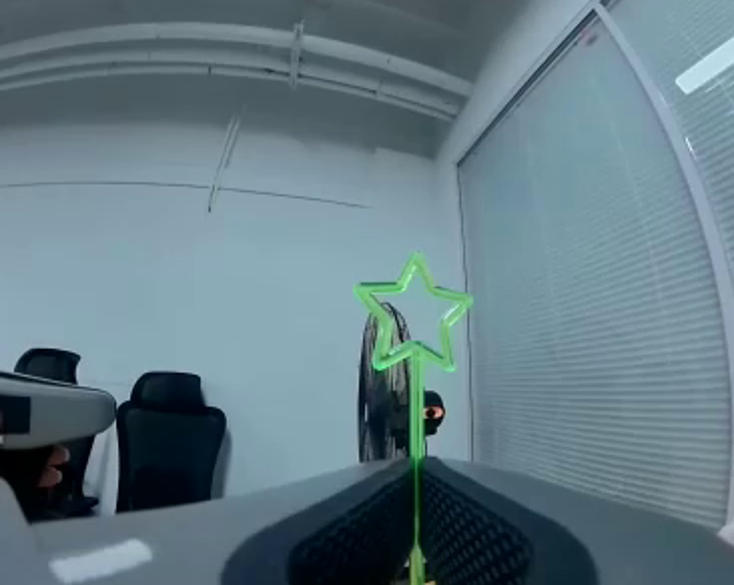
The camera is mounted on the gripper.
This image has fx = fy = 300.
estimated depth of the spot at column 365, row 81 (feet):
5.5
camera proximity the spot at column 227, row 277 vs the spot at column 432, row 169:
spot at column 227, row 277
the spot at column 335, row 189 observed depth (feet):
6.3
